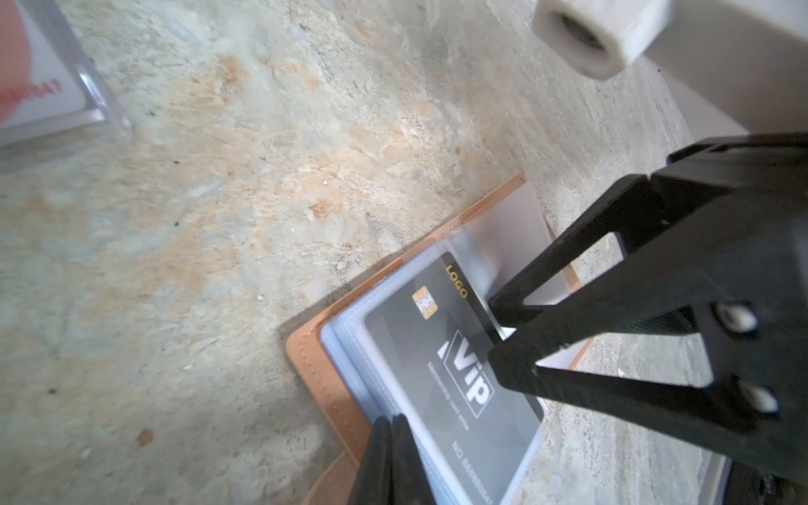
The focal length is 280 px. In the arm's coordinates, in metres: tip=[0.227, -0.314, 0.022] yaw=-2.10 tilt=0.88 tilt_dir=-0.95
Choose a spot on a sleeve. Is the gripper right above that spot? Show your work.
Sleeve: pixel (345, 351)
Where the gripper would land: (377, 419)
Gap right in the picture ≈ -0.016 m
Gap up in the picture ≈ 0.022 m
Picture right, in the arm's axes = (cos(yaw), sin(yaw)) = (cos(-2.10), sin(-2.10)) = (-0.505, -0.863)
Picture up, in the arm's axes = (-sin(yaw), cos(yaw)) = (0.863, -0.505)
Move = gap right * picture right + gap up * picture up = -0.016 * (-0.505, -0.863) + 0.022 * (0.863, -0.505) = (0.027, 0.003) m
Goal = tip + move = (0.227, -0.314) + (0.027, 0.003) = (0.254, -0.311) m
Length of the move = sqrt(0.027^2 + 0.003^2) = 0.027 m
Lined up (within 0.02 m)? 0.027 >= 0.02, so no
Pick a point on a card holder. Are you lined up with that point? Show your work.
Card holder: pixel (305, 351)
Where the gripper would land: (377, 419)
Gap right in the picture ≈ -0.028 m
Gap up in the picture ≈ 0.023 m
Picture right, in the arm's axes = (cos(yaw), sin(yaw)) = (cos(-2.10), sin(-2.10)) = (-0.505, -0.863)
Picture up, in the arm's axes = (-sin(yaw), cos(yaw)) = (0.863, -0.505)
Move = gap right * picture right + gap up * picture up = -0.028 * (-0.505, -0.863) + 0.023 * (0.863, -0.505) = (0.034, 0.013) m
Goal = tip + move = (0.227, -0.314) + (0.034, 0.013) = (0.261, -0.301) m
Length of the move = sqrt(0.034^2 + 0.013^2) = 0.036 m
Lined up (within 0.02 m)? 0.036 >= 0.02, so no
